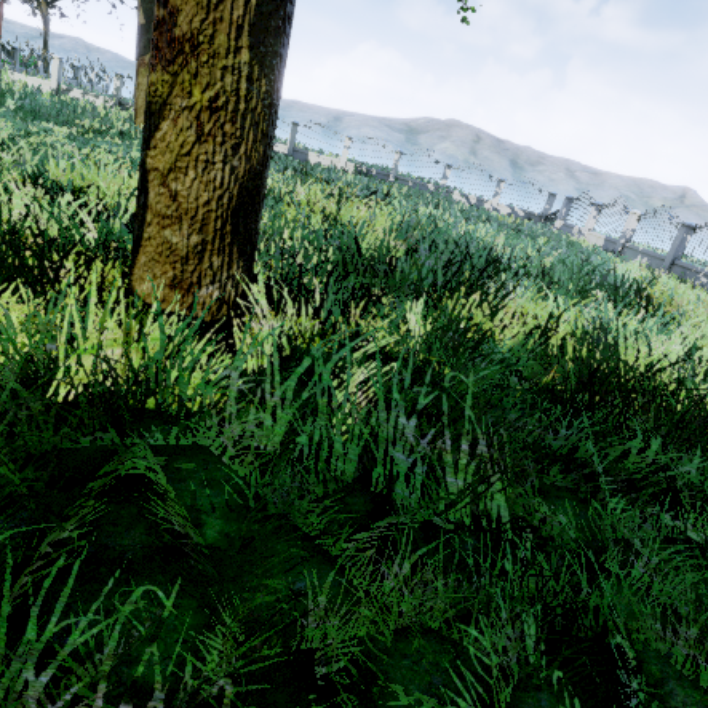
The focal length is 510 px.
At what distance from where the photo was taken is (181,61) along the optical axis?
3009mm

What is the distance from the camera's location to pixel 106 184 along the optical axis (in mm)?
7345

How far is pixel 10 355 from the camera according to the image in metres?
2.97

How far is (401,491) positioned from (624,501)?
1696mm

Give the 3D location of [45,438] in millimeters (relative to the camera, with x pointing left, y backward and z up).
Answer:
(1455, -2432, -391)

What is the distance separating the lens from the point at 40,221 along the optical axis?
5.07m

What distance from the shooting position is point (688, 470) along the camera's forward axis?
3969 mm

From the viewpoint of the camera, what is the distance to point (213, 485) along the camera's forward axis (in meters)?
2.60

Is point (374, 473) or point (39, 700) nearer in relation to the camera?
point (39, 700)

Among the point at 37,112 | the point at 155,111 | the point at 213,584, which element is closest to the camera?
the point at 213,584

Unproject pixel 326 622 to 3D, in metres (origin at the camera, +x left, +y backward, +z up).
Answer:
(0.10, -1.98, -0.99)

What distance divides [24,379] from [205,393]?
1.03 metres

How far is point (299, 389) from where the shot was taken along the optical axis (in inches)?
148

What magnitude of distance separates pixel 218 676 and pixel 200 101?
9.89ft

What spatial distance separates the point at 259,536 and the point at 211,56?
2.74 meters

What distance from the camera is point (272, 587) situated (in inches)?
84.7

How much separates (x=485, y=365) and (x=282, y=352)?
1934 mm

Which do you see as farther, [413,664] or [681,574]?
[681,574]

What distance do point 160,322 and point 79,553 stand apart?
139cm

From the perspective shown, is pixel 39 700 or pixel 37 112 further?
pixel 37 112

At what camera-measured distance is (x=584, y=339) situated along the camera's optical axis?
18.1 ft

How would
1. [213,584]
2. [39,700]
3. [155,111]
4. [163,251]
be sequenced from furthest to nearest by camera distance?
1. [163,251]
2. [155,111]
3. [213,584]
4. [39,700]

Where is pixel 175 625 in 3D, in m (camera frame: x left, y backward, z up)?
(0.64, -1.89, -0.96)
